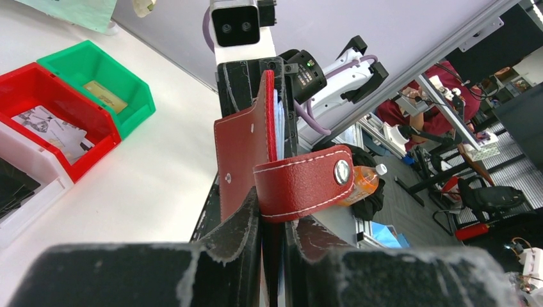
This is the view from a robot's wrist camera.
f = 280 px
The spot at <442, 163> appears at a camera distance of 14.0 ft.
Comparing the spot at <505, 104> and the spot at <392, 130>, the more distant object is the spot at <505, 104>.
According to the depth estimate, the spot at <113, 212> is 1.6 ft from the camera.
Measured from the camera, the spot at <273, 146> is 0.4 ft away.
